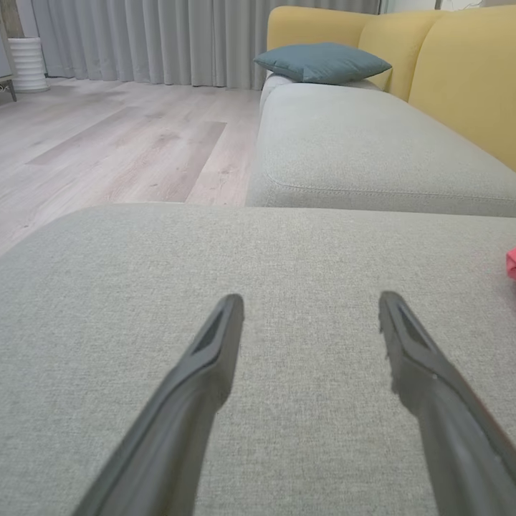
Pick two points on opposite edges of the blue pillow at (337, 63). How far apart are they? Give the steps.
Physical size ~ 62.2 cm
Edges: (256, 63), (388, 63)
Apparent size = 388 - 256 = 132 px
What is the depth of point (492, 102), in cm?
89.0
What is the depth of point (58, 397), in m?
0.20
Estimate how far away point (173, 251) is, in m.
0.32
